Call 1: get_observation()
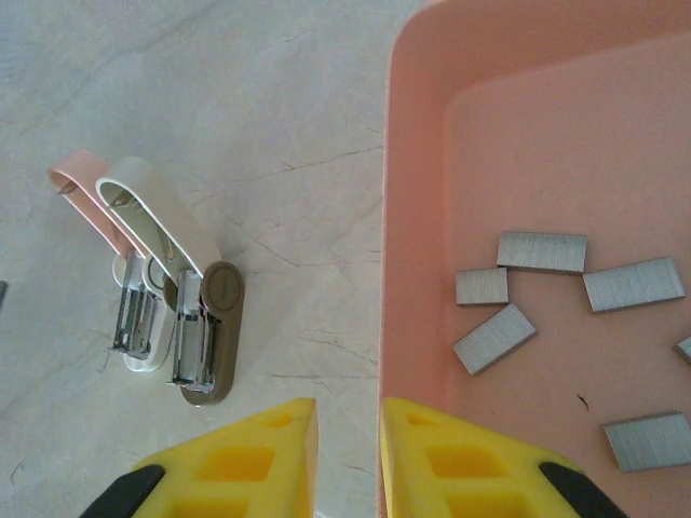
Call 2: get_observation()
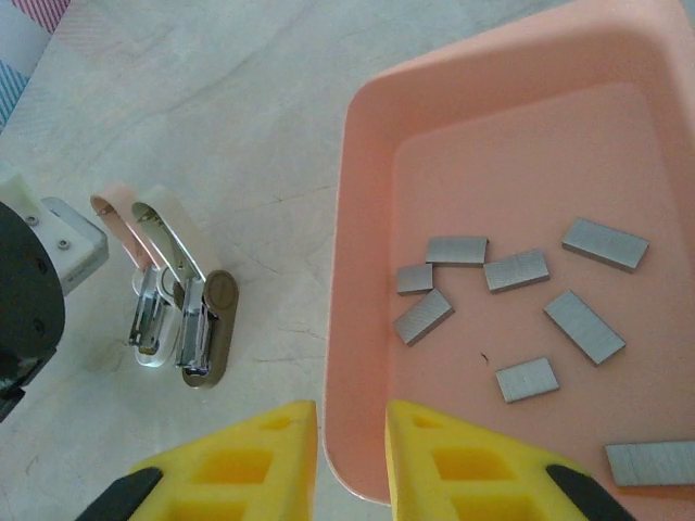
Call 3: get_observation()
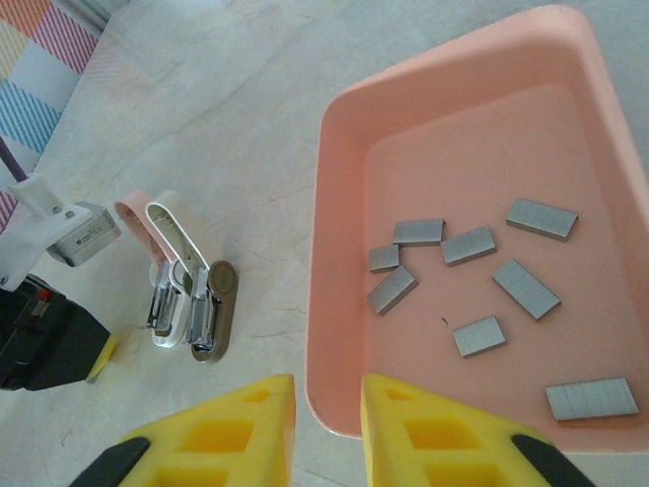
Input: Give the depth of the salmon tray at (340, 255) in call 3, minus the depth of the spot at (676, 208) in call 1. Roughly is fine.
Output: 80 mm
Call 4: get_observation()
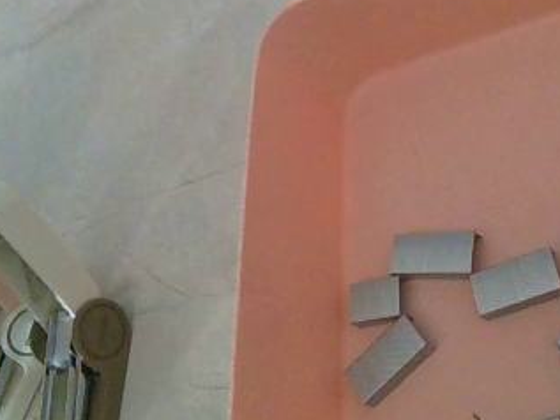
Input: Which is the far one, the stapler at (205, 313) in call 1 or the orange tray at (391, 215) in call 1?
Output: the stapler
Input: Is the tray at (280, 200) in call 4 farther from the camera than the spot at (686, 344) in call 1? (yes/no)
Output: yes
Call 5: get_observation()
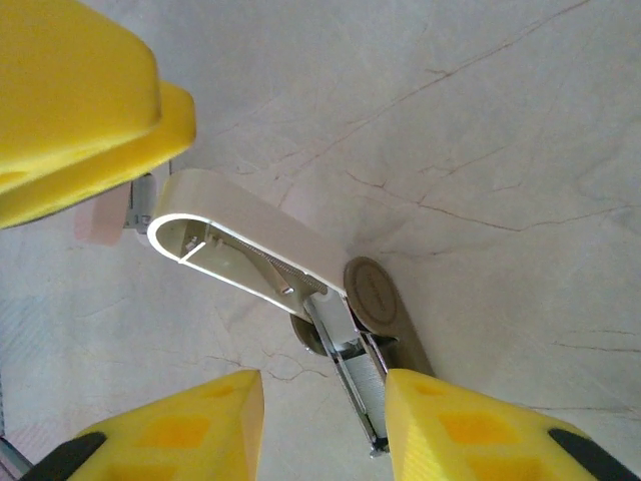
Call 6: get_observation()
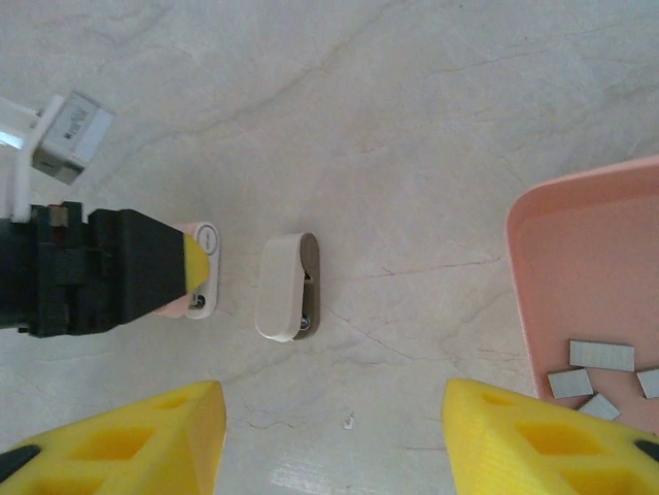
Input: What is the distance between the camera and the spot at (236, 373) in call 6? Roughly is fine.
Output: 272 mm
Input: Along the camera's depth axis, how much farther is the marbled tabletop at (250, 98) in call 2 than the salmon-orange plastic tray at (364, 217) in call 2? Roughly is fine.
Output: 125 mm
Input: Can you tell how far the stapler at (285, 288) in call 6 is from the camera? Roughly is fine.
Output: 240 mm
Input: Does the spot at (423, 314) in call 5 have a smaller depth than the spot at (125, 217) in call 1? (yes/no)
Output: yes
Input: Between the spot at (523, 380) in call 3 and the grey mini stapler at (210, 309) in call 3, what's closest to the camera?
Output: the spot at (523, 380) in call 3
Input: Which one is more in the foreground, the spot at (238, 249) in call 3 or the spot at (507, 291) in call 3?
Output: the spot at (507, 291) in call 3
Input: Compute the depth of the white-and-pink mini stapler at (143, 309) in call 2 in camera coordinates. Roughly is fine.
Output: 265 mm
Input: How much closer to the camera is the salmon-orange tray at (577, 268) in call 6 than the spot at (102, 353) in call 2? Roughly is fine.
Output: 91 mm
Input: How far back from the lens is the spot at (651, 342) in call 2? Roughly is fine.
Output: 148 mm
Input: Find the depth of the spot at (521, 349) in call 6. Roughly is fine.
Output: 214 mm
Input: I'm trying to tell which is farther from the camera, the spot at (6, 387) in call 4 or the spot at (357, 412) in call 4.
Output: the spot at (6, 387) in call 4
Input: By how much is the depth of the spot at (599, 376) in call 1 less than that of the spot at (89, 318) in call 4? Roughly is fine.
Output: 135 mm
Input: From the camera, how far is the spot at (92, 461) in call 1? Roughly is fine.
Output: 229 mm
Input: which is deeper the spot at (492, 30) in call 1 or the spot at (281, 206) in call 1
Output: the spot at (281, 206) in call 1
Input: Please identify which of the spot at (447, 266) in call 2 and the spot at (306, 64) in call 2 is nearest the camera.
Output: the spot at (447, 266) in call 2
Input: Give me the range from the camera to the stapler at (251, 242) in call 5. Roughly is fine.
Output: 96 mm
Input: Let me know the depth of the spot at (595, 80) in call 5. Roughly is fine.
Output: 96 mm
